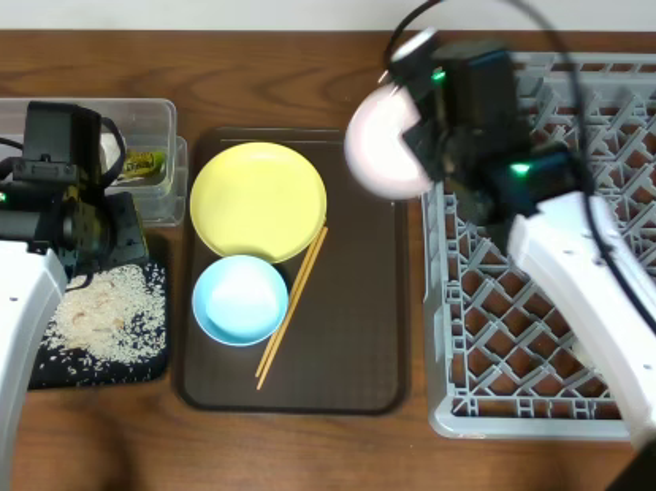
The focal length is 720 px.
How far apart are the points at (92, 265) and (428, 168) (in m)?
0.342
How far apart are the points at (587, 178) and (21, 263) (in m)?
0.406
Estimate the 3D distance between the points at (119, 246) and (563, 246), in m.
0.395
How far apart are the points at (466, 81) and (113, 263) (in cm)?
35.6
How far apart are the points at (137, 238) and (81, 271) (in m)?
0.064
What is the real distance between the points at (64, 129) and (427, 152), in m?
0.346
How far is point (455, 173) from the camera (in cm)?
58.4
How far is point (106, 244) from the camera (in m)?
0.658
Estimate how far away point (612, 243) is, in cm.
50.0
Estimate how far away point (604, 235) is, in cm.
50.4
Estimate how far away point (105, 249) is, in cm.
66.0
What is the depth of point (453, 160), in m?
0.612
